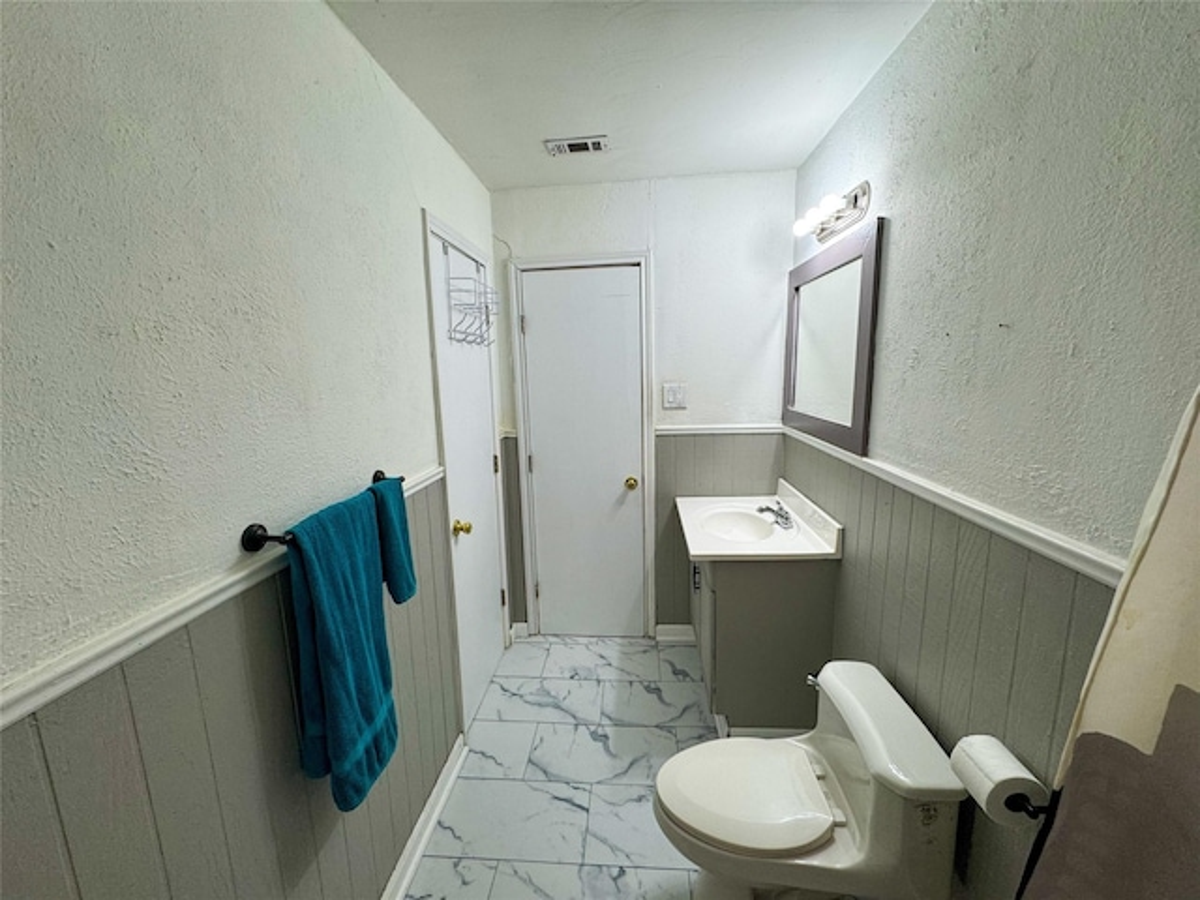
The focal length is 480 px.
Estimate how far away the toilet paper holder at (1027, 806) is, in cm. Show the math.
Edge pixels: (1006, 798), (1045, 814)
Actual span ≈ 6.9 cm
Apparent span = √((1045 - 1006)² + (814 - 798)²) = 42 px
Depth = focal length · actual span / apparent span = 480 · 6.9 / 42 = 78.9 cm
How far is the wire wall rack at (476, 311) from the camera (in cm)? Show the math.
Edge pixels: (473, 276), (473, 345)
Actual span ≈ 29.6 cm
Apparent span = 345 - 276 = 69 px
Depth = focal length · actual span / apparent span = 480 · 29.6 / 69 = 205.9 cm
